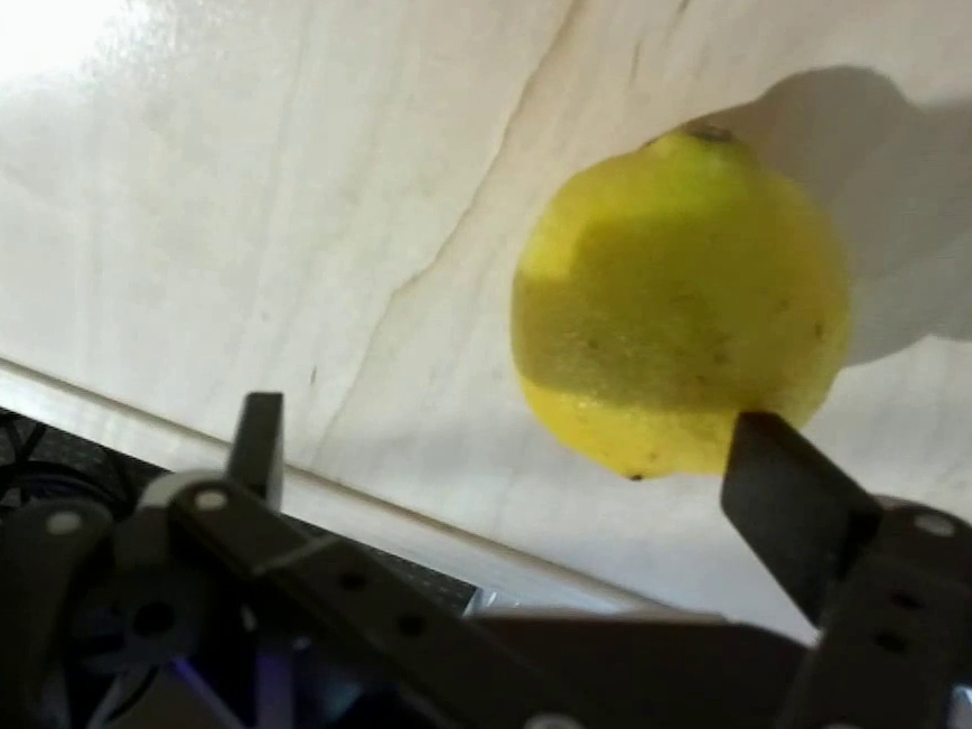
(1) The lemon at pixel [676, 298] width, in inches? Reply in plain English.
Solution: The real-world width of the lemon at pixel [676, 298] is close to 2.7 in.
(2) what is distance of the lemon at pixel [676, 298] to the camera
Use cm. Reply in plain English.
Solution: In camera coordinates, the lemon at pixel [676, 298] has a depth of 15.7 cm.
